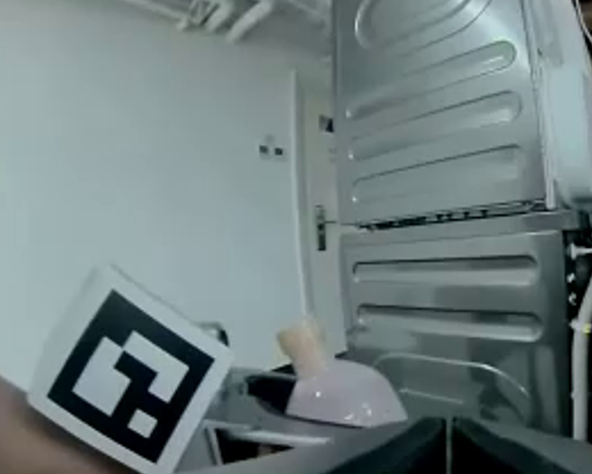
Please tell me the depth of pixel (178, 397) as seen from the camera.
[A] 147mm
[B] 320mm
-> A
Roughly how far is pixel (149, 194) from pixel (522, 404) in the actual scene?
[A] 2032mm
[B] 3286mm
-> A
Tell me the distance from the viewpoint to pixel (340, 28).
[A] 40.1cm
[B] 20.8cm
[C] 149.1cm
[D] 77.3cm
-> D
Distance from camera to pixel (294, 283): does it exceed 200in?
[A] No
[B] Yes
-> A
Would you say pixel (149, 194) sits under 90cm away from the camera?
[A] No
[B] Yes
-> A
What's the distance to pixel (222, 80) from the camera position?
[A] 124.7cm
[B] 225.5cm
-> B
